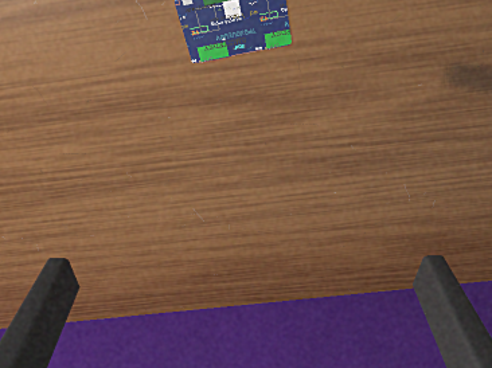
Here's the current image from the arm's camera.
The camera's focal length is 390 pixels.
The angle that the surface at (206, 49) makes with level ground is 0 degrees.
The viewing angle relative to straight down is 39 degrees.
